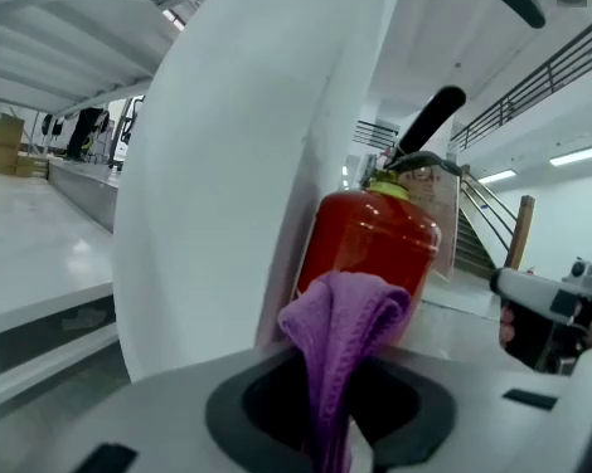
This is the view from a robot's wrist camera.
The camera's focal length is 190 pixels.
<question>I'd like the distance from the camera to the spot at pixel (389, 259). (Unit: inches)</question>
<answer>around 5.6 inches</answer>
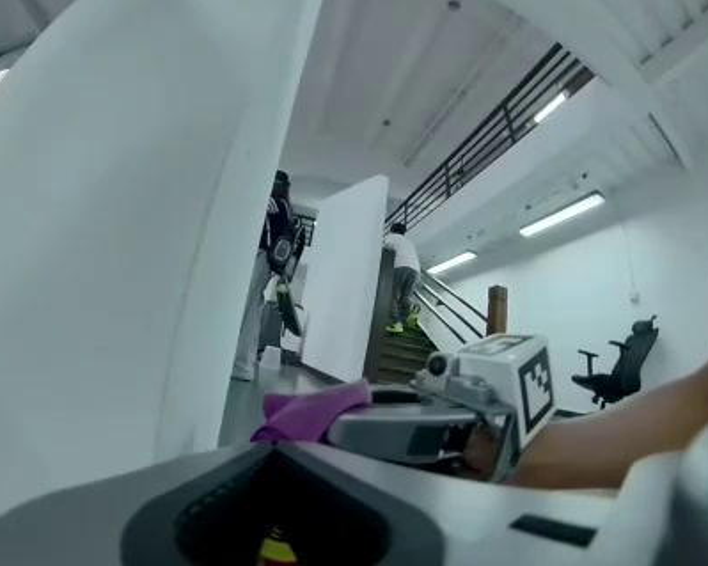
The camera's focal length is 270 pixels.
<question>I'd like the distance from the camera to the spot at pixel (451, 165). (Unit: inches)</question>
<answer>around 165.5 inches</answer>
